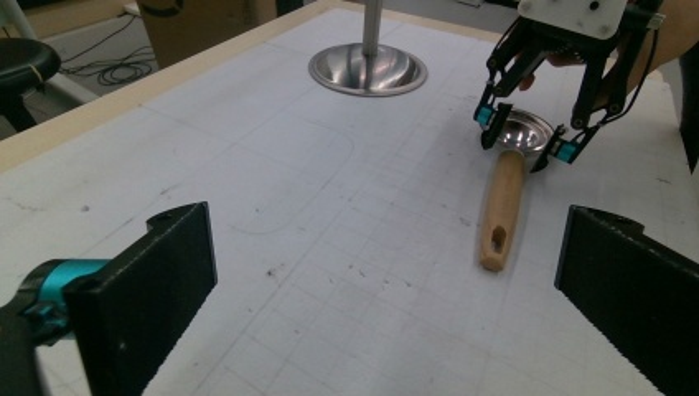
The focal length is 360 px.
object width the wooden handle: 2 centimetres
